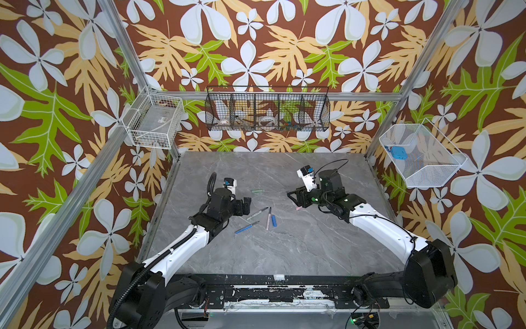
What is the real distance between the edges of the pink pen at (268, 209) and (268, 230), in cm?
10.3
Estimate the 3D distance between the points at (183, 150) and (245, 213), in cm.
69.2
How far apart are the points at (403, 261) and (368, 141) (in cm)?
89.0
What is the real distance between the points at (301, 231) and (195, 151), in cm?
79.4
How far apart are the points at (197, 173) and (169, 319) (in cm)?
68.3
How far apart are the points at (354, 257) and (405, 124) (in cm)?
66.1
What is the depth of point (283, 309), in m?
0.742
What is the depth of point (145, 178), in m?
0.958
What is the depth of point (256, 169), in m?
1.168
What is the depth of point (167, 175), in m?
1.187
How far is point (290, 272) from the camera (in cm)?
81.7
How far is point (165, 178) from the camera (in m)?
1.153
